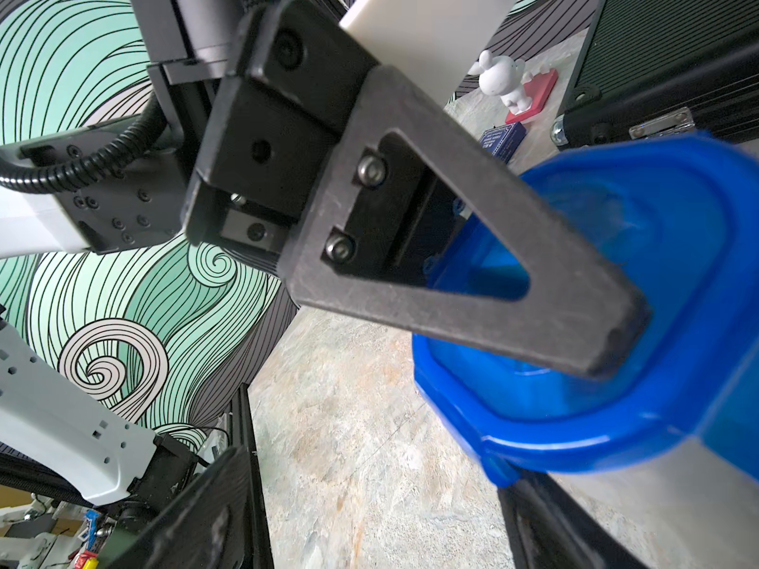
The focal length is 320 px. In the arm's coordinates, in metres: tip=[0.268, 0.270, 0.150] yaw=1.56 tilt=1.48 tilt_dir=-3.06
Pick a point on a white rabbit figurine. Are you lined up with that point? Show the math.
White rabbit figurine: pixel (499, 72)
Going straight down, the gripper lands: below the image
Gap right in the image ~ 0.165 m
Gap up in the image ~ 0.389 m
Image right, in the arm's axes = (cos(yaw), sin(yaw)) = (cos(1.56), sin(1.56)) = (0.011, 1.000)
Image up, in the arm's axes = (-sin(yaw), cos(yaw)) = (-1.000, 0.011)
Move = gap right * image right + gap up * image up = 0.165 * (0.011, 1.000) + 0.389 * (-1.000, 0.011) = (-0.387, 0.169) m
Target = tip + move = (0.268, 0.270) + (-0.387, 0.169) = (-0.119, 0.439) m
Length of the move = sqrt((-0.387)**2 + 0.169**2) = 0.422 m
Lined up (within 0.02 m)? 0.422 >= 0.02, so no
